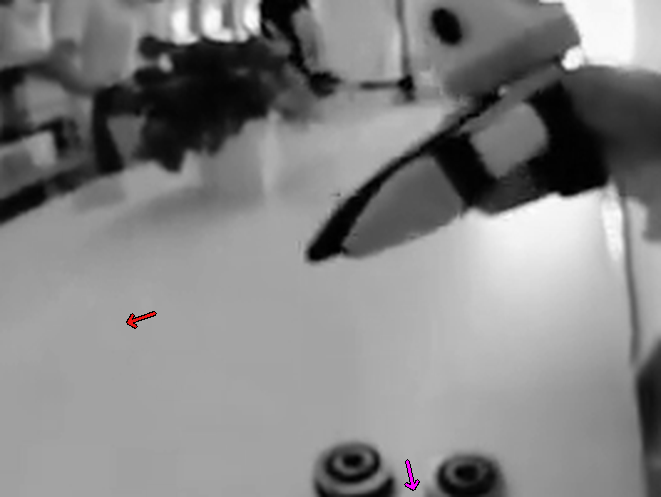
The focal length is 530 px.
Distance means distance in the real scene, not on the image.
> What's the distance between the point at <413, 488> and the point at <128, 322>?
0.351 m
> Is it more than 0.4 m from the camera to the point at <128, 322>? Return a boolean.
True
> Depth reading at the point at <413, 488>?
0.261 m
